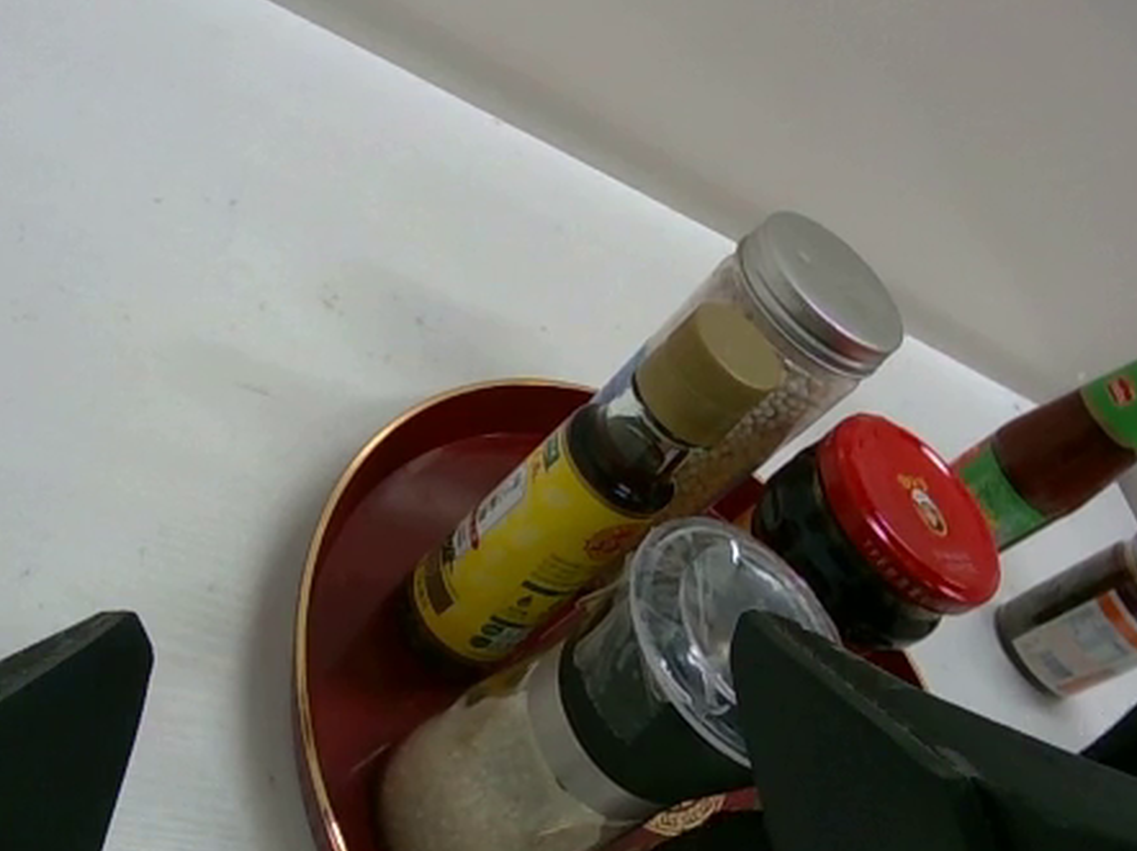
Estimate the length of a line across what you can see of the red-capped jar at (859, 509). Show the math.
True span ≈ 6.0 cm
Opposite edges: (808, 448), (947, 614)
Span in pixels = √((947 − 808)² + (614 − 448)²) = 217 px
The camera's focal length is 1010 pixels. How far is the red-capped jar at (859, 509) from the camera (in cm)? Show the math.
Depth = focal length × true span ÷ span in pixels = 1010 × 6.0 ÷ 217 = 27.9 cm
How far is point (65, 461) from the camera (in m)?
0.313
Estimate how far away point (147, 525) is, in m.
0.315
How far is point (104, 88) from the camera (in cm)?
41.7
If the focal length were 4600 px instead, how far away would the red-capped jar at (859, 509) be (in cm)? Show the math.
Depth = focal length × true span ÷ span in pixels = 4600 × 6.0 ÷ 217 = 127.2 cm
